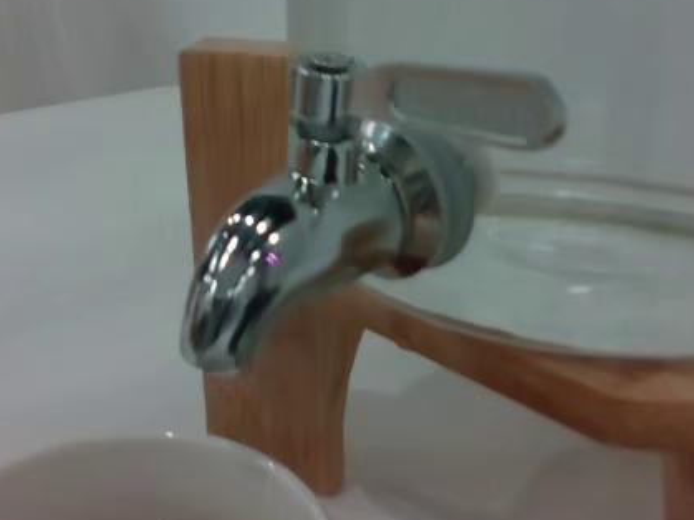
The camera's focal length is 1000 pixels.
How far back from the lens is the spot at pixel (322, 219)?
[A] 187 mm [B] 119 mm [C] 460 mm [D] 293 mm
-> A
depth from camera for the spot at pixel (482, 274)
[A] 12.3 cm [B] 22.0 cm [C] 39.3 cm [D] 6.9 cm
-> B
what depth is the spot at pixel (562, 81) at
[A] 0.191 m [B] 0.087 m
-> A
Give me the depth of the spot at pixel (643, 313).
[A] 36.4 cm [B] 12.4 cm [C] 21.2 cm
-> C
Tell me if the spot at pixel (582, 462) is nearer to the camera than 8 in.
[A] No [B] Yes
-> A
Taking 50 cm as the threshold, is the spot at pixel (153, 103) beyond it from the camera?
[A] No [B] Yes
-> B
